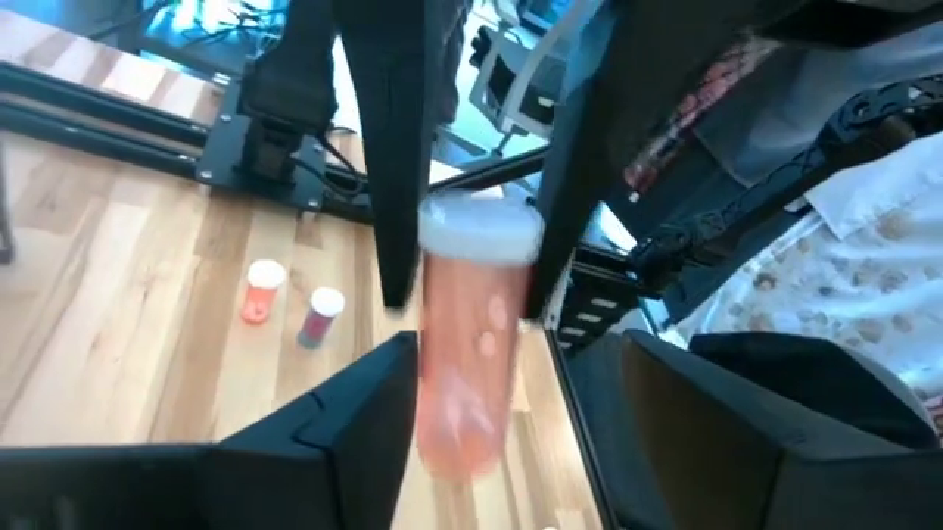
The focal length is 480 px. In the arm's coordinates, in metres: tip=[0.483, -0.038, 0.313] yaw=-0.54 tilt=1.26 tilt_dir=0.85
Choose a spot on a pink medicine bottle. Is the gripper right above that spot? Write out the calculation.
Pink medicine bottle: at (469, 354)
Going straight down, the gripper lands at: (520, 352)
Gap right in the picture ≈ -0.013 m
Gap up in the picture ≈ -0.007 m
Picture right, in the arm's axes = (cos(yaw), sin(yaw)) = (cos(-0.54), sin(-0.54)) = (0.858, -0.514)
Picture up, in the arm's axes = (-sin(yaw), cos(yaw)) = (0.514, 0.858)
Move = gap right × picture right + gap up × picture up = -0.013 × (0.858, -0.514) + (-0.007) × (0.514, 0.858) = (-0.015, 0.001) m
New position = tip + move = (0.483, -0.038) + (-0.015, 0.001) = (0.468, -0.037) m
Distance to move = √((-0.015)² + 0.001²) = 0.015 m
Lined up (within 0.02 m)? 0.015 < 0.02, so yes
